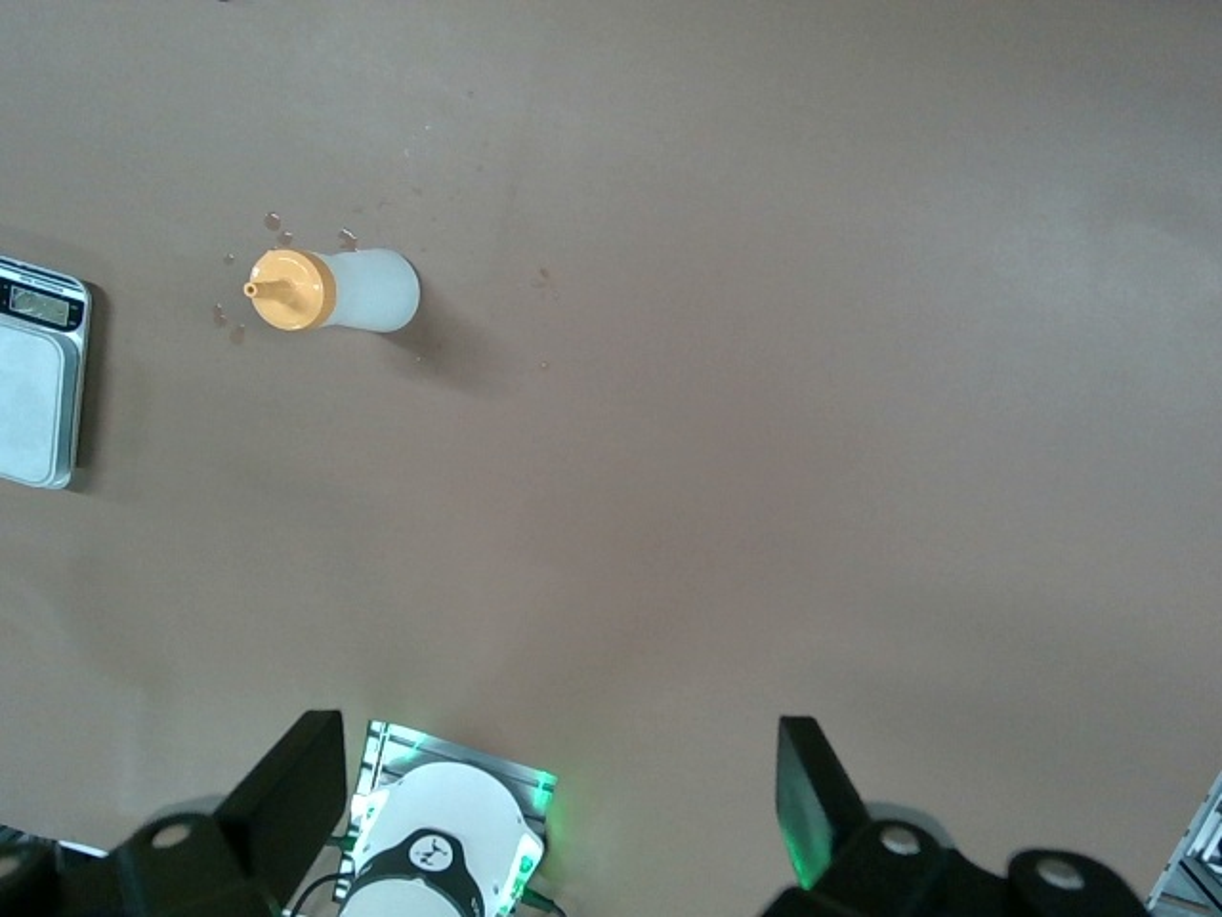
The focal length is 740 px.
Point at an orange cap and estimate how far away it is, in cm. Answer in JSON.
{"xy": [291, 287], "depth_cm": 48.9}
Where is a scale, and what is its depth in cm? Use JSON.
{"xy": [44, 304], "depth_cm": 65.8}
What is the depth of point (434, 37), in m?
0.597
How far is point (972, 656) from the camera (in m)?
0.669
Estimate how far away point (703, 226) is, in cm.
60.9
